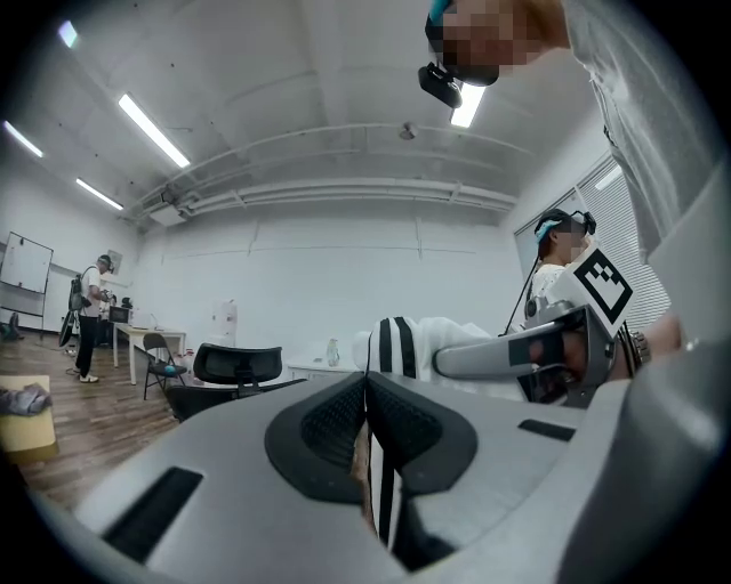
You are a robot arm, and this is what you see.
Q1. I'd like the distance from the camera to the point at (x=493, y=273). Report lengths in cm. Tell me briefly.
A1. I'd estimate 211 cm.

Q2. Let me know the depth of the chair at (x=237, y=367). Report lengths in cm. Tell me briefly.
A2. The depth is 49 cm.

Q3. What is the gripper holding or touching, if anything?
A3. It seems to be touching a white cloth with black stripes between its jaws.

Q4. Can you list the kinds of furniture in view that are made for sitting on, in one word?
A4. Chairs

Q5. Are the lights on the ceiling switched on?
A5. Yes, several long ceiling lights are glowing.

